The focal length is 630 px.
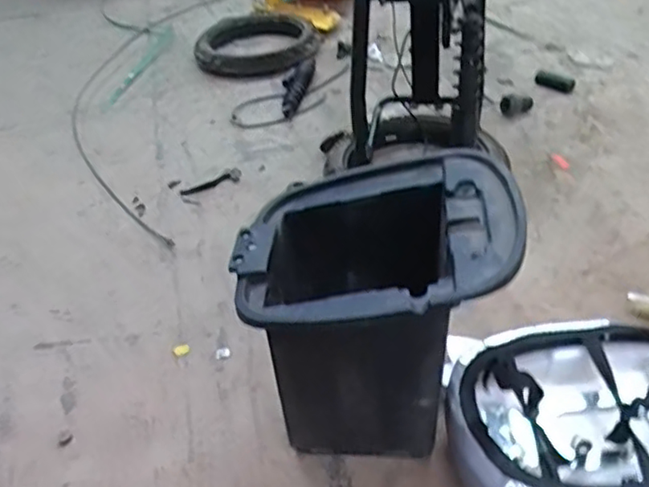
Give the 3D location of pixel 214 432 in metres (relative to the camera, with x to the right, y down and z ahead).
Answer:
(-0.154, 0.263, 0.873)

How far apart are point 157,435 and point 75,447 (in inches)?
4.40

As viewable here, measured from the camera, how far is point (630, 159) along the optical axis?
1273 mm

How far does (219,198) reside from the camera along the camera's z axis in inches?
49.95

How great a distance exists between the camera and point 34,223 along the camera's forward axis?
1.216m

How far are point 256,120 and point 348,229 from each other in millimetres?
810

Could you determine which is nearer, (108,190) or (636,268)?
(636,268)

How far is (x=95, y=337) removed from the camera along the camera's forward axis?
3.335 ft

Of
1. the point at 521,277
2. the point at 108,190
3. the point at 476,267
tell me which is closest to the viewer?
the point at 476,267

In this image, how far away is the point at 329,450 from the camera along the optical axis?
2.697ft

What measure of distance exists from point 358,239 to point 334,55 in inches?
40.87

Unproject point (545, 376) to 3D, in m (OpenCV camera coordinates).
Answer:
(0.284, 0.171, 0.806)

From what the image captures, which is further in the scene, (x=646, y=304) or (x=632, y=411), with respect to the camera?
(x=646, y=304)

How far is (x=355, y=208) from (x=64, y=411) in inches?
20.99

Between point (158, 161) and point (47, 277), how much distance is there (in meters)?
0.370

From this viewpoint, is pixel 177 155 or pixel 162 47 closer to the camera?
pixel 177 155

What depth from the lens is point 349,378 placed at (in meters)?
0.702

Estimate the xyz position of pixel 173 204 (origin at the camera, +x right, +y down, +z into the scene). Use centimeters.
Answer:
(-30.3, -7.8, 126.3)

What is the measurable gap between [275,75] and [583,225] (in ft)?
2.947

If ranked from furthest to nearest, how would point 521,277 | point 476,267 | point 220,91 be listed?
point 220,91 → point 521,277 → point 476,267

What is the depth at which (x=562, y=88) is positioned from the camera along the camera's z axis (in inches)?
58.82

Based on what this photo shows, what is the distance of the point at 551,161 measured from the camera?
1294 mm

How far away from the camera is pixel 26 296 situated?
109.9 centimetres
